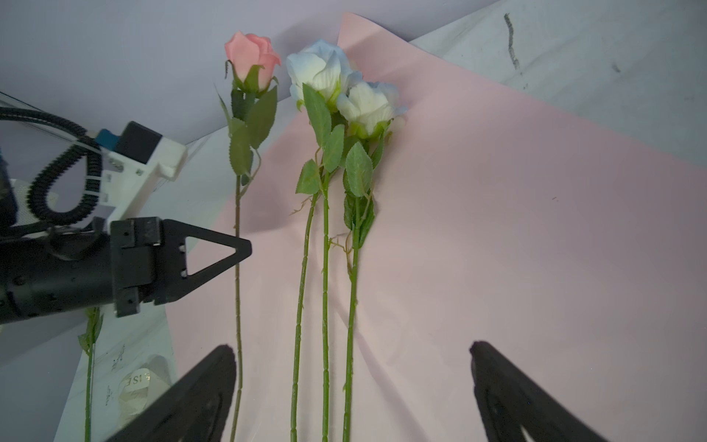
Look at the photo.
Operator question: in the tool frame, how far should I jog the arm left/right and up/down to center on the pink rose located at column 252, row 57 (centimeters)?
left: 10.0 cm and up: 10.8 cm
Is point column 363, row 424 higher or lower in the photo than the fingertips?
lower
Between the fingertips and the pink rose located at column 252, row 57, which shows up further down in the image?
the fingertips
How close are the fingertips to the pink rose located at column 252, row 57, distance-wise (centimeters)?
~28.9 cm
